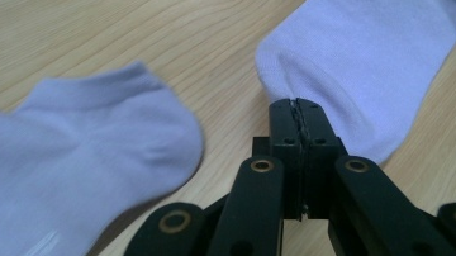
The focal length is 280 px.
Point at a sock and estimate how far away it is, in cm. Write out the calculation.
Pixel: (99, 141)
Edges: (99, 75), (99, 235)
Span in the image = 235 - 75 = 160 px
Physical span: about 7.6 cm
Distance = focal length * physical span / span in the image = 280 * 7.6 / 160 = 13.3 cm
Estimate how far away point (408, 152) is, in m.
0.148
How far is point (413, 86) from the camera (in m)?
0.151
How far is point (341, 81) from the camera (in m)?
0.130
